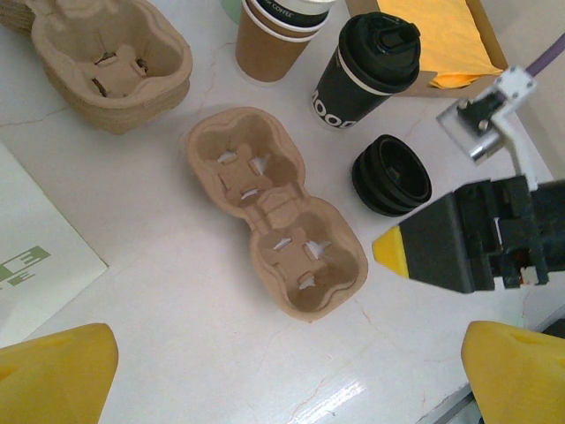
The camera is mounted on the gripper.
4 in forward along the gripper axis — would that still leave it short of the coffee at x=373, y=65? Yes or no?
Yes.
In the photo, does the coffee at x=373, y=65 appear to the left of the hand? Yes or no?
No.
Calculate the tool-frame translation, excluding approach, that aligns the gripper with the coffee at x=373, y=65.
Right 3.2 in, up 2.2 in.
